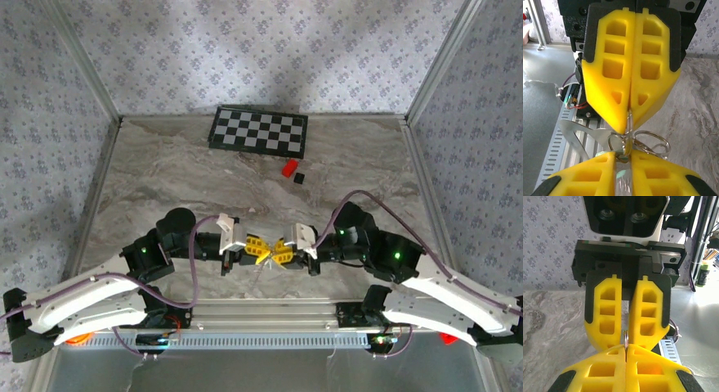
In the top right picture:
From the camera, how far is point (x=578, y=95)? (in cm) 51.0
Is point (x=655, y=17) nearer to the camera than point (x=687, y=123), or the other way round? point (x=655, y=17)
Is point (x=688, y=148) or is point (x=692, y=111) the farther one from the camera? point (x=692, y=111)
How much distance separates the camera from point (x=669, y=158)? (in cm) 38.3
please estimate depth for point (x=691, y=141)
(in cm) 41.7
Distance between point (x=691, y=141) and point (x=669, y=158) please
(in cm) 8.3
